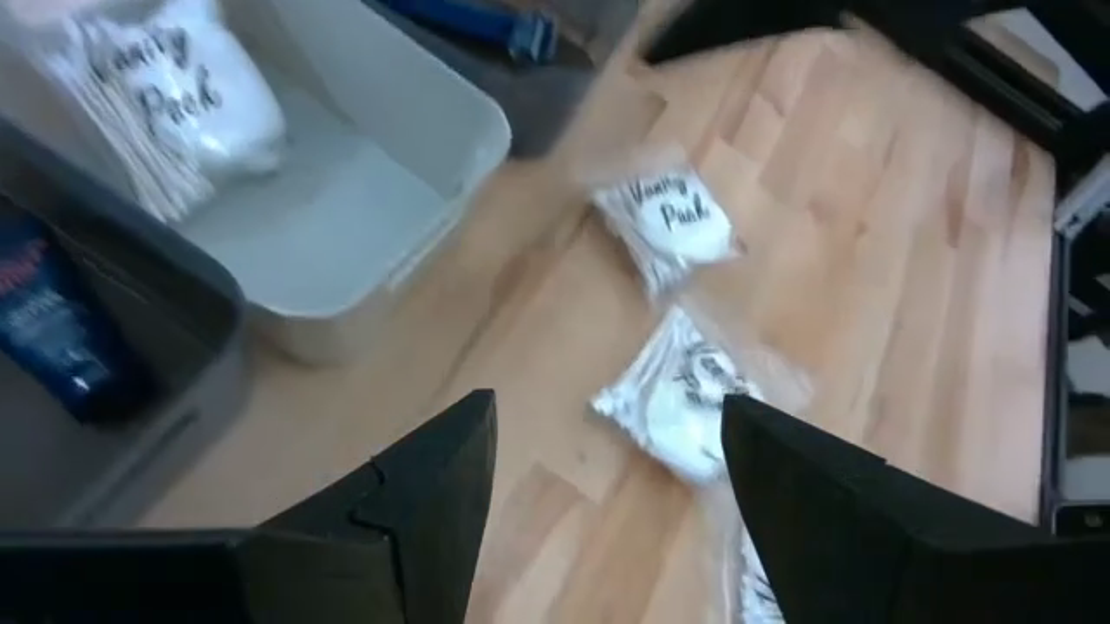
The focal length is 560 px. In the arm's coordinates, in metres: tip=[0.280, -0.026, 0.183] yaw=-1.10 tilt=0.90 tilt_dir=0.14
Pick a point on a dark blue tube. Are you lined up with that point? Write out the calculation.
Dark blue tube: pixel (63, 340)
Where the gripper would land if lowered vertically: (431, 531)
Gap right in the picture: about -0.161 m
Gap up in the picture: about 0.064 m
Picture right, in the arm's axes = (cos(yaw), sin(yaw)) = (cos(-1.10), sin(-1.10)) = (0.454, -0.891)
Picture up, in the arm's axes = (-sin(yaw), cos(yaw)) = (0.891, 0.454)
Move = gap right * picture right + gap up * picture up = -0.161 * (0.454, -0.891) + 0.064 * (0.891, 0.454) = (-0.016, 0.173) m
New position = tip + move = (0.280, -0.026) + (-0.016, 0.173) = (0.264, 0.147) m
Length of the move = sqrt((-0.016)^2 + 0.173^2) = 0.174 m
Lined up (within 0.02 m)? 0.174 >= 0.02, so no
